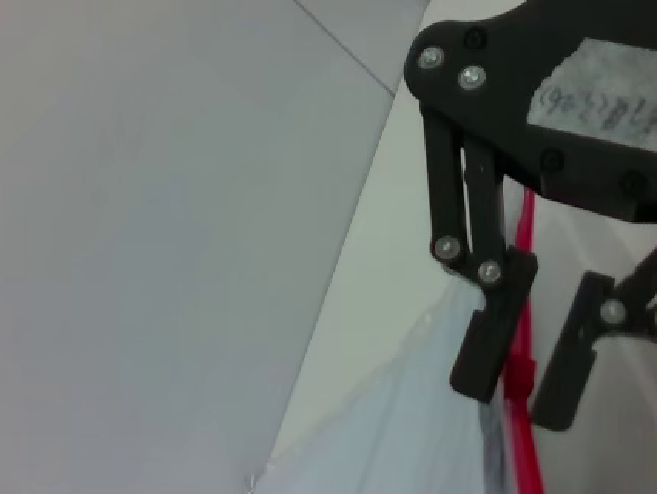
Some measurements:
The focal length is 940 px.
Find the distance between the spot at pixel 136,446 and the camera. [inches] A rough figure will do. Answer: 17 in or so.
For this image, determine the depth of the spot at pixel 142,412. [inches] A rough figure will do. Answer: Its depth is about 17 in.
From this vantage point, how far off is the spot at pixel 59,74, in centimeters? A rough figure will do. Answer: 45 cm from the camera.
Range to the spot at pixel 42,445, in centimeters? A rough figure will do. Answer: Approximately 40 cm.
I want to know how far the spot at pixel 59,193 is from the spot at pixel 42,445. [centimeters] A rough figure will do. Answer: Estimated: 12 cm.
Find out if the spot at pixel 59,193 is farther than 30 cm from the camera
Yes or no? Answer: yes
